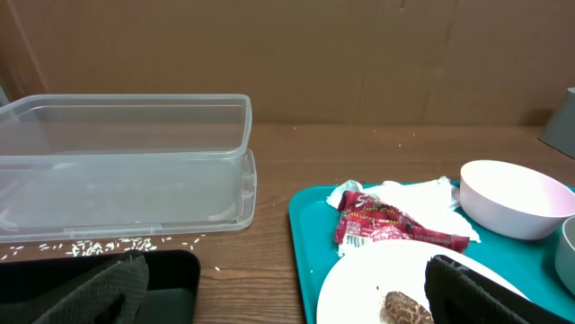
Which edge of the red sauce packet at (374, 221), right or left as the camera sees it, should a person grab to hold it at the end nearest the gripper?
left

Which side of the red sauce packet at (374, 221) do I put my fingers on to slide it closer to the gripper, right or left, in the camera view?
right

